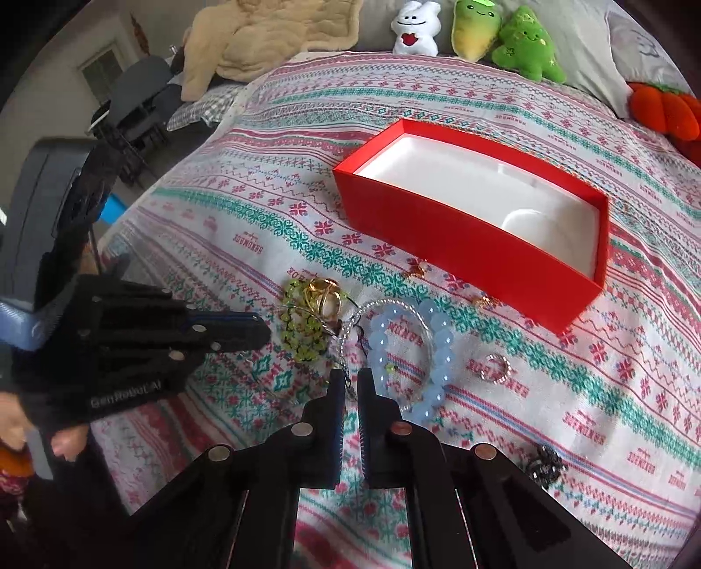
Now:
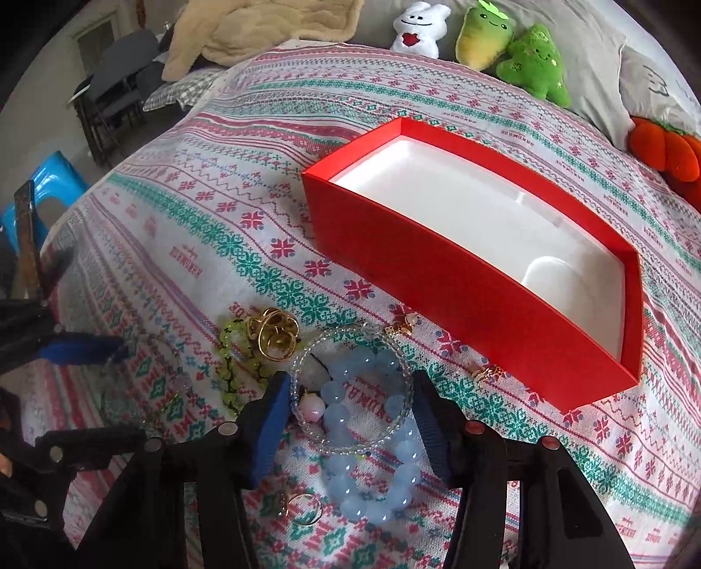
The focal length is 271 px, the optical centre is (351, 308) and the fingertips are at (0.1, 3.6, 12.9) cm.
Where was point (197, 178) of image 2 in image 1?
[246, 183]
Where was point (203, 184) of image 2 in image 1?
[252, 186]
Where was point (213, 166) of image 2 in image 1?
[258, 172]
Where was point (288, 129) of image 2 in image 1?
[315, 137]
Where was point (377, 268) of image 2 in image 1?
[396, 233]
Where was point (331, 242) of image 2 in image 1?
[359, 219]
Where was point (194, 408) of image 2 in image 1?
[262, 346]
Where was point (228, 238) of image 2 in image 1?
[281, 223]
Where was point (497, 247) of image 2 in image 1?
[481, 206]
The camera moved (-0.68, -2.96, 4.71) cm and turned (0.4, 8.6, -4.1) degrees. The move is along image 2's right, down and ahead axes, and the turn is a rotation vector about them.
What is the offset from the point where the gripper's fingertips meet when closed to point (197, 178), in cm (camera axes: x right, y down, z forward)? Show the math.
Match in image 1: (246, 183)
Lens distortion: too large to triangulate
Depth by eye ≈ 18.1 cm
Right of the camera ≈ -12.9 cm
Down from the camera ≈ -10.8 cm
From the fingertips = (right, down, depth) − fingertips = (-12.9, -10.8, 18.1) − (0.1, 3.6, 12.9) = (-13.0, -14.4, 5.2) cm
Between the fingers? no
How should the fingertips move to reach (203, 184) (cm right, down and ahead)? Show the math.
Match in image 1: (252, 186)
Lens distortion: too large to triangulate
Depth by eye ≈ 17.8 cm
Right of the camera ≈ -11.9 cm
Down from the camera ≈ -10.0 cm
From the fingertips = (right, down, depth) − fingertips = (-11.9, -10.0, 17.8) − (0.1, 3.6, 12.9) = (-12.0, -13.6, 4.9) cm
Between the fingers? no
